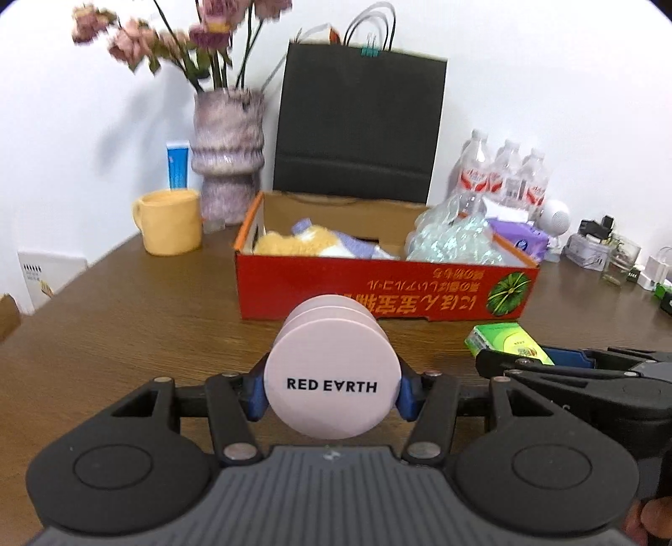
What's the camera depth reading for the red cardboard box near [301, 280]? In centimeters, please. 27.6 centimetres
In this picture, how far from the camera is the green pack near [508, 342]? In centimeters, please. 19.2 centimetres
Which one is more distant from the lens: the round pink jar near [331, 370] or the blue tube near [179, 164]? the blue tube
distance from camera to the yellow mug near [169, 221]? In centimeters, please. 38.5 centimetres
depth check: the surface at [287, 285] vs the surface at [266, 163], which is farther the surface at [266, 163]
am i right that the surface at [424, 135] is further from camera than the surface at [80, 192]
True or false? false
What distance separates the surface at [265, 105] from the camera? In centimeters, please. 52.9 centimetres
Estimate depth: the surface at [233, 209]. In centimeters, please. 52.9 centimetres
